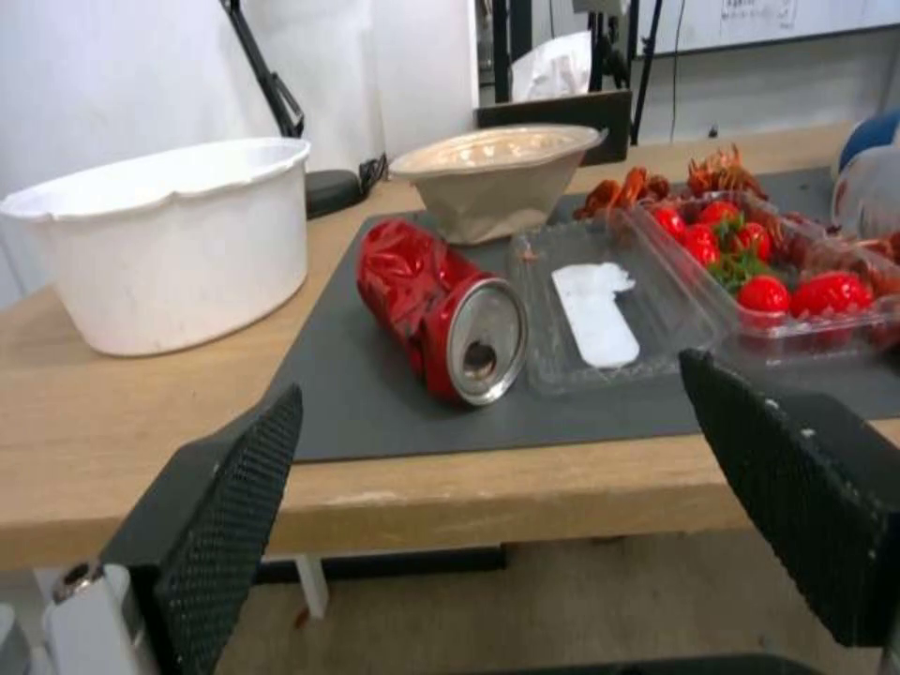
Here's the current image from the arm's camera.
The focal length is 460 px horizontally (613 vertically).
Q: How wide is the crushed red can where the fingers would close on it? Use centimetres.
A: 6.3 cm
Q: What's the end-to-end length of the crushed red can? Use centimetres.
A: 13.6 cm
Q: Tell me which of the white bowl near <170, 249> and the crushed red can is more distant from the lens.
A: The white bowl
